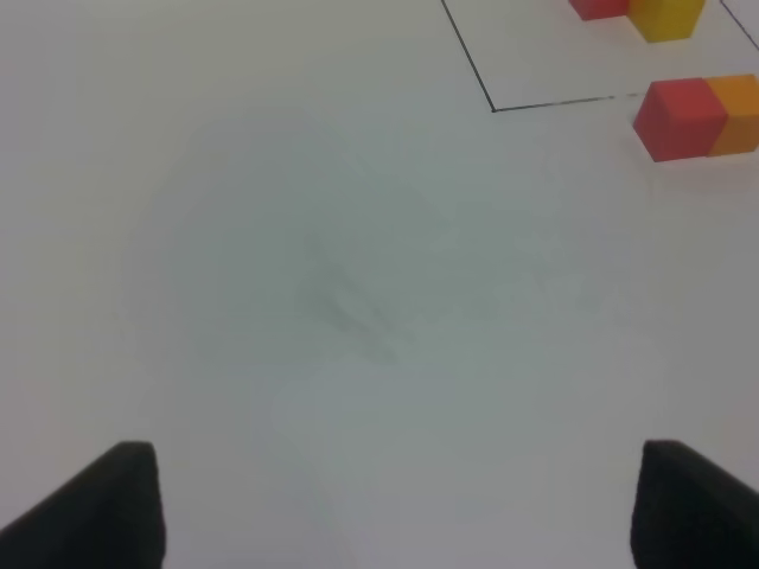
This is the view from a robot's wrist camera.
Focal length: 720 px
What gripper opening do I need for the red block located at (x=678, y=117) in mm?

~56 millimeters

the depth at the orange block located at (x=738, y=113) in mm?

~421 millimeters

